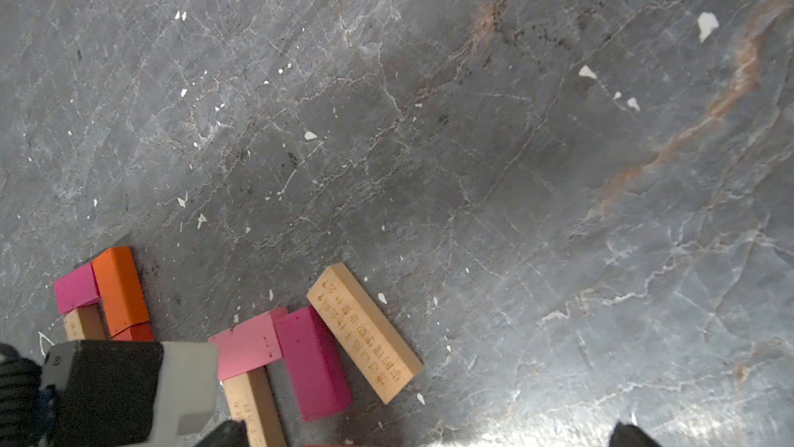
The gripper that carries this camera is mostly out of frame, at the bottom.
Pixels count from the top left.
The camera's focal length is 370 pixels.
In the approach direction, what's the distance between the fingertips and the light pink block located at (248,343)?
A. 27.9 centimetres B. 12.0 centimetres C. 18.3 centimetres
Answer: B
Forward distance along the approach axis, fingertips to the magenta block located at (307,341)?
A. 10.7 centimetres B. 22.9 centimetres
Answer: A
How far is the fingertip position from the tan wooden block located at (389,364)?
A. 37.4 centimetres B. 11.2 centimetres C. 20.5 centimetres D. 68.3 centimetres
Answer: B
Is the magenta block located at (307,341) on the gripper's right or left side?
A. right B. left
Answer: B
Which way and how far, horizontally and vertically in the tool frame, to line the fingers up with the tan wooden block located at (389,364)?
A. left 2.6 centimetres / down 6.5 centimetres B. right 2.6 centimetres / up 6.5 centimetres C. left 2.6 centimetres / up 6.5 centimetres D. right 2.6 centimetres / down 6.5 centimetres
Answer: A
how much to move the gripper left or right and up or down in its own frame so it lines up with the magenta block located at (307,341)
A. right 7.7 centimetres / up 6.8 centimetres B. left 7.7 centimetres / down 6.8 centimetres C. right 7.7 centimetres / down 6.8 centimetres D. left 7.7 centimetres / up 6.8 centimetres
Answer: B
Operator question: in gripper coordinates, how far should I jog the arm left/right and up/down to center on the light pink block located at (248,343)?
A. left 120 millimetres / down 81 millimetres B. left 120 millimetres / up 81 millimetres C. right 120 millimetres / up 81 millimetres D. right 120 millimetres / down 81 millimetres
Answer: A
